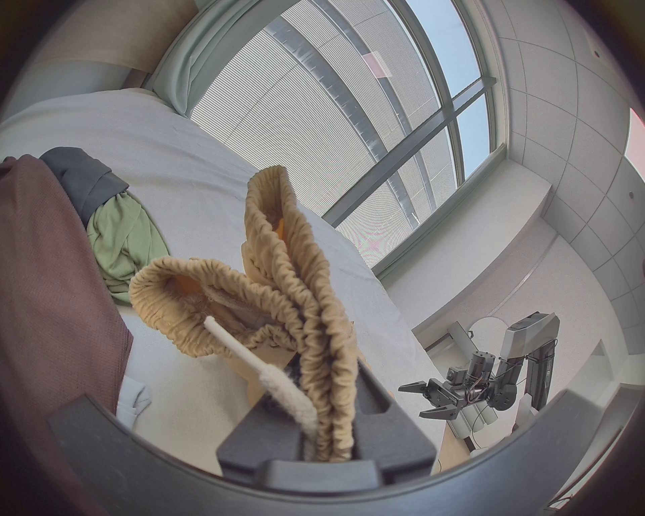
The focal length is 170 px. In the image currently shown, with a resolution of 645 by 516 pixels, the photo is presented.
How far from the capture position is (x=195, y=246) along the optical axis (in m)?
0.24

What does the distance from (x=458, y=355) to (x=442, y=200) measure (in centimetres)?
210.9

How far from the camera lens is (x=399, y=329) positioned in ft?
2.66

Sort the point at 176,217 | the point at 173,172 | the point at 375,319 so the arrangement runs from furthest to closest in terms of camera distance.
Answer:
1. the point at 375,319
2. the point at 173,172
3. the point at 176,217

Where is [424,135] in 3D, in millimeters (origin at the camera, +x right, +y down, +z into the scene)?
(883, -1060, 1175)

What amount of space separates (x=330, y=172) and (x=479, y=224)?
1.83 m

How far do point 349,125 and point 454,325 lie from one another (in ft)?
8.04

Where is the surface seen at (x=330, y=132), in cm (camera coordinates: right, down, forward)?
(5.7, -88.3, 106.4)

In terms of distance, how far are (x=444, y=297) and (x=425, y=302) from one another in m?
0.23

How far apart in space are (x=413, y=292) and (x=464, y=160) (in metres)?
1.76

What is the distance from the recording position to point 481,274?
60.36 inches

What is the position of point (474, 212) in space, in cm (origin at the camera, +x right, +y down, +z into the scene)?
(184.7, -55.0, 164.7)

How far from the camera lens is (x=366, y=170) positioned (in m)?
1.40

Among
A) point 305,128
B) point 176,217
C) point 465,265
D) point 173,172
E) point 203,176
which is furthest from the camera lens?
point 465,265

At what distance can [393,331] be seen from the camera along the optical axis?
2.347 feet

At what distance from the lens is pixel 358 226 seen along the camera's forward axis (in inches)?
66.22

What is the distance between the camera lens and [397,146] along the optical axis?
4.276ft

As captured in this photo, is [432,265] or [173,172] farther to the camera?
[432,265]

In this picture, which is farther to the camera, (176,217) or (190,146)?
(190,146)

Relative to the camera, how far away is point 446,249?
5.844 ft

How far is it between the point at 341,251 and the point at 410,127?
1310 mm

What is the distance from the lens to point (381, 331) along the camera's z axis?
59.4 cm

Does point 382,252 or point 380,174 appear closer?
point 380,174
